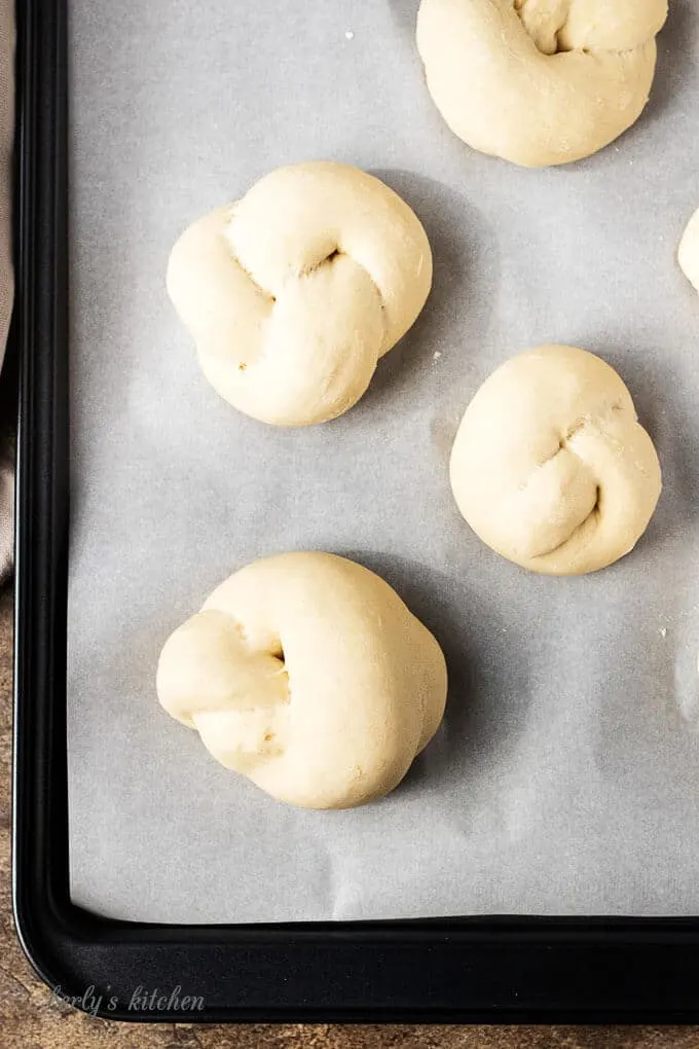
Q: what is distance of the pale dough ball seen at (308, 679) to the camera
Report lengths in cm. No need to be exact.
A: 46 cm.
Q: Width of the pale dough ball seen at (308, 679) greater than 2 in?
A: Yep.
